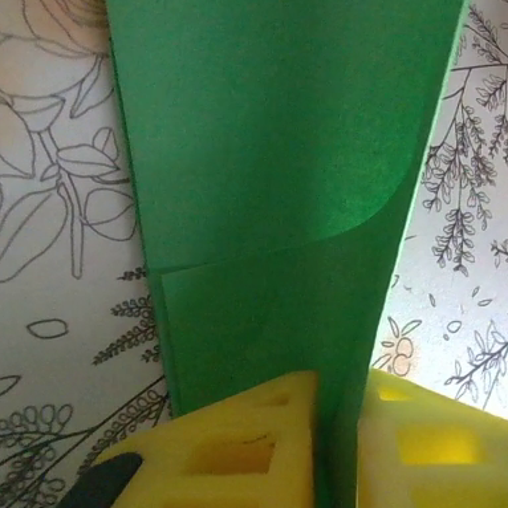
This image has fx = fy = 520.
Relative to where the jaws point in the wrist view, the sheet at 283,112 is 45 millimeters up.
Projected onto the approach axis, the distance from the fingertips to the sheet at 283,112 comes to 26 millimeters.
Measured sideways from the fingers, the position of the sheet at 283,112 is 10 millimeters to the left.
